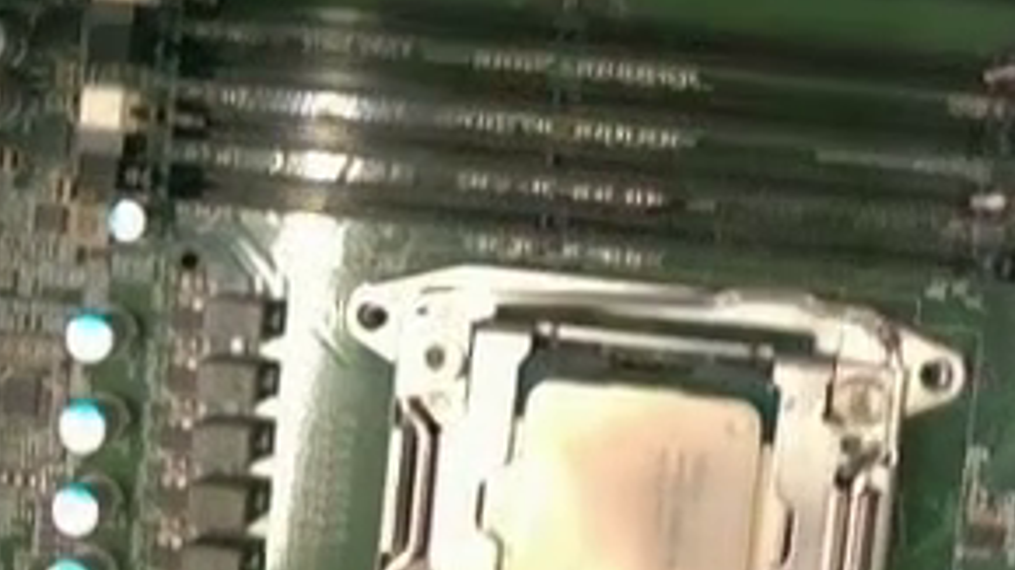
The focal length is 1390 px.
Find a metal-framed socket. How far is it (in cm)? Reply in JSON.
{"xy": [887, 501], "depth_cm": 23.1}
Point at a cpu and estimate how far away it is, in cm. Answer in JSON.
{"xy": [631, 515], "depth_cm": 22.8}
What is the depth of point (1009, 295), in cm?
23.4
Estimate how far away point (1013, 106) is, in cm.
22.5
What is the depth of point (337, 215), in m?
0.235
